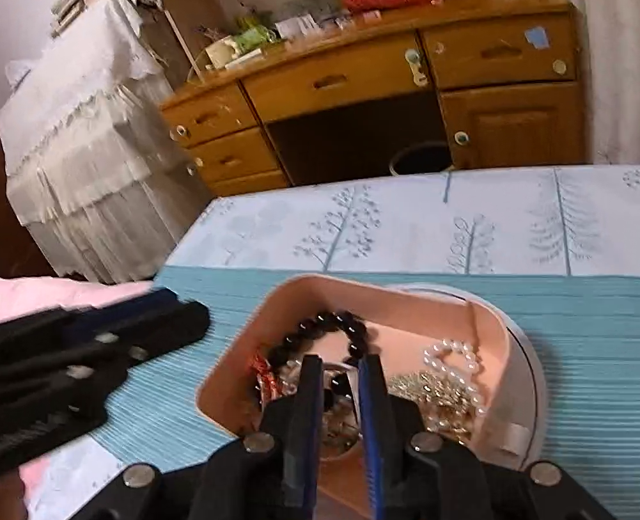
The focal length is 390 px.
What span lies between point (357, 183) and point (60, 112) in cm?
152.9

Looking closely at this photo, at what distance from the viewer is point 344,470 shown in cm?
21.1

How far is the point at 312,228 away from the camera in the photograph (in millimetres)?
410

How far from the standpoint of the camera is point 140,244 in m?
1.526

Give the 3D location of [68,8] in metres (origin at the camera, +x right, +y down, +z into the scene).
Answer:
(-1.045, -1.025, 1.107)

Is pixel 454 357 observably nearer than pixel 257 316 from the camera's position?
Yes

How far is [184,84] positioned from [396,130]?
2.570 ft

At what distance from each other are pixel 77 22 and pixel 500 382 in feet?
5.628

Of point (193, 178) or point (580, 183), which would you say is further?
point (193, 178)

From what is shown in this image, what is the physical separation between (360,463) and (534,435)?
10.4 cm

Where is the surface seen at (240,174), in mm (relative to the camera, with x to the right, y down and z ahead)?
(-259, -273, 1225)

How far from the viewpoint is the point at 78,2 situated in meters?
1.078

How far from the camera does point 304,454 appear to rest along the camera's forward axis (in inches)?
3.10

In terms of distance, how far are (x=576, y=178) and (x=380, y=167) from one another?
1188 millimetres

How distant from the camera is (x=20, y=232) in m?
2.581

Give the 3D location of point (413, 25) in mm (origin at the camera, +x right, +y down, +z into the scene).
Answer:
(196, -508, 722)

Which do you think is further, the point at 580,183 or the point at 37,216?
the point at 37,216

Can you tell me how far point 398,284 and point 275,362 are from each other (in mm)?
114

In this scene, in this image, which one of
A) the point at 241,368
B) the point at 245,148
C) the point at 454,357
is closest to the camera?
the point at 454,357

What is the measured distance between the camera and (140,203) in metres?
1.328

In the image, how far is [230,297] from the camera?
1.251 feet

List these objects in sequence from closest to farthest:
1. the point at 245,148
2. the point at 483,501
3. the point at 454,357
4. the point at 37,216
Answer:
the point at 483,501 → the point at 454,357 → the point at 245,148 → the point at 37,216

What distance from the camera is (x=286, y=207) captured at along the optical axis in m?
0.461
